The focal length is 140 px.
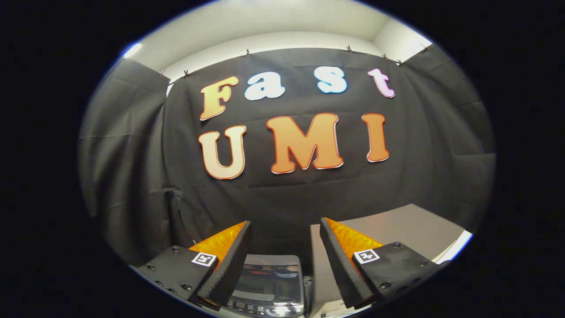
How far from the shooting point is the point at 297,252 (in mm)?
718

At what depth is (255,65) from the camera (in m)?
0.731

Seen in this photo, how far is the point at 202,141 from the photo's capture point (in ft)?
2.448

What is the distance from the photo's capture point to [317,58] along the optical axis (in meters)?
0.698

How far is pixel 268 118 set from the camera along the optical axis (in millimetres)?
714

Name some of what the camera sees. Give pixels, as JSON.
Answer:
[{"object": "small washing machine", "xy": [269, 287]}, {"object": "pale tabletop", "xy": [397, 227]}]

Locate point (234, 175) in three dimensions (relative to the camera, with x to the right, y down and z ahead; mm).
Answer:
(-280, 88, 730)

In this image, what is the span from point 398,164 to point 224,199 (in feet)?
3.521

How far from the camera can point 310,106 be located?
0.696 m

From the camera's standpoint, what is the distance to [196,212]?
74.7cm

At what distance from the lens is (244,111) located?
0.728 metres

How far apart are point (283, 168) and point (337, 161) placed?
27.8 cm

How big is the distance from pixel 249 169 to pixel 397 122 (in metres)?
0.961

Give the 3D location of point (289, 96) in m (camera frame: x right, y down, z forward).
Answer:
(0.018, -0.409, 0.713)

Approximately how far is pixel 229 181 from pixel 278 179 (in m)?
0.278
